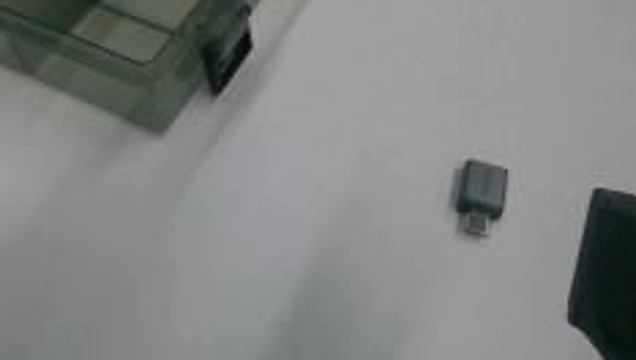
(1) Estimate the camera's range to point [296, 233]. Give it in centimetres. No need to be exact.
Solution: I'd say 21 cm.
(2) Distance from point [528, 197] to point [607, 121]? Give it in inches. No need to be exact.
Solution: Roughly 2 in.
